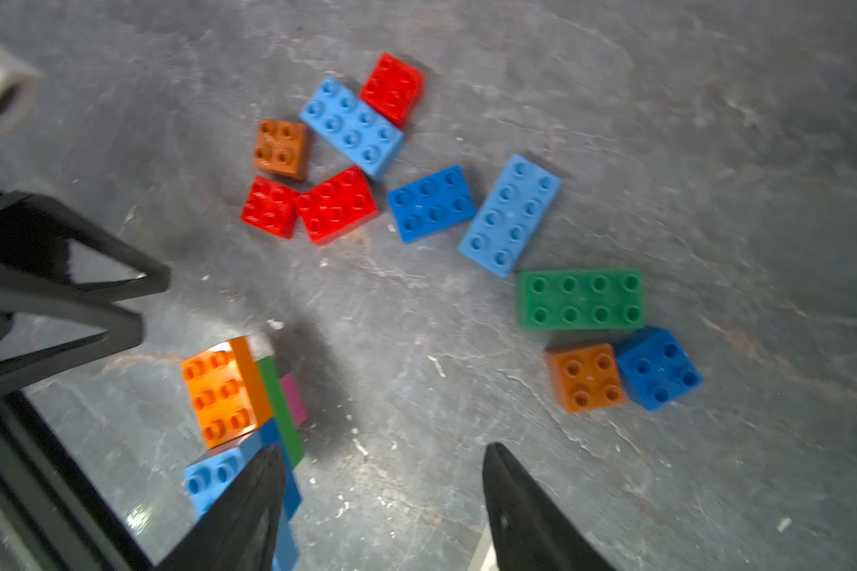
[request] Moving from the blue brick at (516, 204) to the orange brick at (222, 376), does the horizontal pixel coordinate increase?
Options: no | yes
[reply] no
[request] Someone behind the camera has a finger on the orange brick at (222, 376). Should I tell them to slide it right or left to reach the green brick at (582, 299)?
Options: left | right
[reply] right
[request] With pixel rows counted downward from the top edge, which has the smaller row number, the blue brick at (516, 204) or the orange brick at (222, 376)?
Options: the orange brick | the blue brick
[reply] the blue brick
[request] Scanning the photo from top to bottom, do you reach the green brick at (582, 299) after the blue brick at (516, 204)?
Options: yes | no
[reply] yes
